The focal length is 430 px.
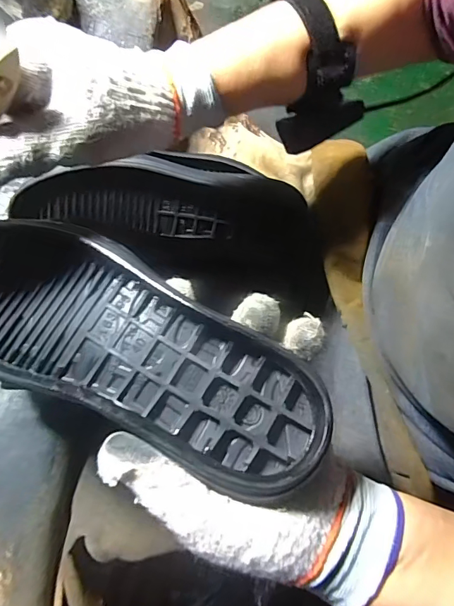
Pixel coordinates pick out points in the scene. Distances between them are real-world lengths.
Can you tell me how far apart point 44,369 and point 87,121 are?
14.3cm

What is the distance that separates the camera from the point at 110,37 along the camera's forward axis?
43.8 cm

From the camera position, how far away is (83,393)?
247mm

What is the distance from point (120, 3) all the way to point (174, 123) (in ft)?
0.987

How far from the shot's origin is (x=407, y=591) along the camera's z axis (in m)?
0.248

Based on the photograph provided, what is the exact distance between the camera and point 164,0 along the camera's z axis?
443 millimetres

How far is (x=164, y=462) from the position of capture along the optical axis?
0.768 feet

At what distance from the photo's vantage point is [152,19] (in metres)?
0.439

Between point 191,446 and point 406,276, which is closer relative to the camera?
point 191,446

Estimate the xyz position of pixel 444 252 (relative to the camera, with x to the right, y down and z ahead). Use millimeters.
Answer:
(139, -34, 259)

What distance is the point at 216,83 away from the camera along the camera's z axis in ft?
0.845

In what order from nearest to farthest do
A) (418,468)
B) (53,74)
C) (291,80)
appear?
(53,74) → (291,80) → (418,468)

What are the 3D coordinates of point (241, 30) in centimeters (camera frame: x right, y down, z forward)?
(1.0, -18.9, 26.9)

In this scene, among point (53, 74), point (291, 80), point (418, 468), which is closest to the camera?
point (53, 74)

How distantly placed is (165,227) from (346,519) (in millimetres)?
291

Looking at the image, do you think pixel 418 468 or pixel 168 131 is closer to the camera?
pixel 168 131

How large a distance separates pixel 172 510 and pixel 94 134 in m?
0.196

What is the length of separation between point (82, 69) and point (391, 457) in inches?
16.36

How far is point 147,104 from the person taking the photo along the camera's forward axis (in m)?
0.238

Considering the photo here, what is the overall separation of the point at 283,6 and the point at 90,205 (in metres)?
0.241

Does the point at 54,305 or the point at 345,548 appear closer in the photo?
the point at 345,548

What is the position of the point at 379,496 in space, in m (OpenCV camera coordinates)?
(0.092, 0.112, 0.267)

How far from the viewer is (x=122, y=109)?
0.229m
